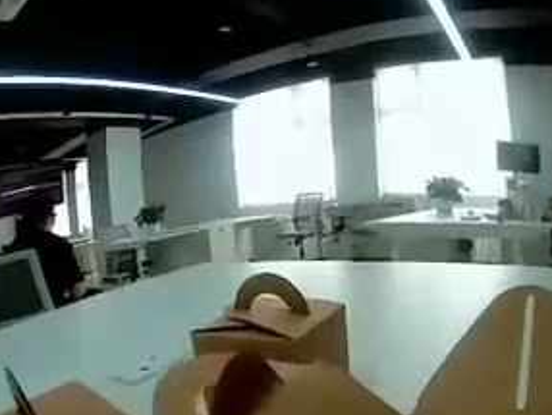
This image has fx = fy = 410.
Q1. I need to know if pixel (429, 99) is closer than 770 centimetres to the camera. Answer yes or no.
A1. Yes

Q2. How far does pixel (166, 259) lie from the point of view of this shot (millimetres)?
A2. 4203 millimetres

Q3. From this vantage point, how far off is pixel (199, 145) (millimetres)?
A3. 5880 millimetres

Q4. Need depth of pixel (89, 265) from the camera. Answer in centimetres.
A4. 427.8 centimetres

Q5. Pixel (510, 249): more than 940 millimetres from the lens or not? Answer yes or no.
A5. Yes

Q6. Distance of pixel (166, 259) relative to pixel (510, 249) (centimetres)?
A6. 328.9 centimetres

